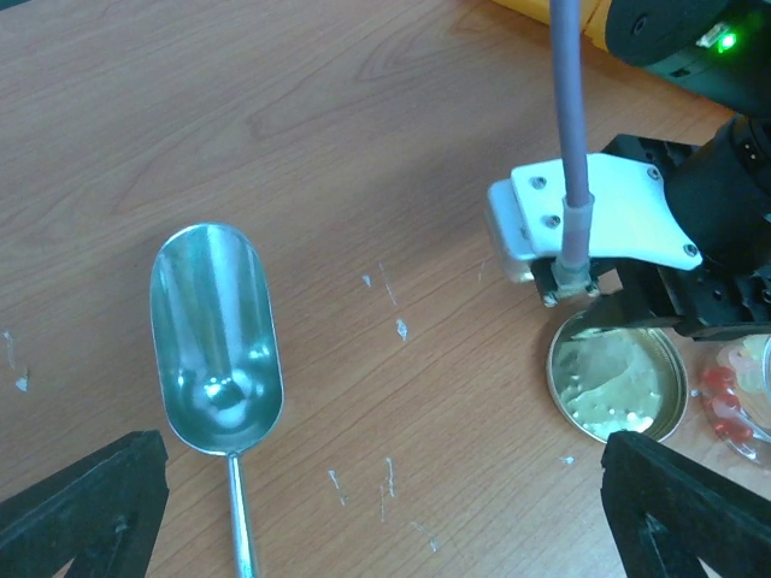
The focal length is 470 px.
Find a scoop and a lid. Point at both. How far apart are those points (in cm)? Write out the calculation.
Scoop: pixel (210, 300), depth ≈ 23.4 cm
Lid: pixel (617, 379), depth ≈ 28.8 cm
Gap in the image plane ≈ 23.6 cm
Depth gap = 28.8 − 23.4 = 5.4 cm
Straight-line distance = √(gap in the image plane² + depth gap²) = √(23.6² + 5.4²) = 24.2 cm
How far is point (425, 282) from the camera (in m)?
0.30
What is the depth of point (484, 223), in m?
0.32
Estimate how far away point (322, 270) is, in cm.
30.1
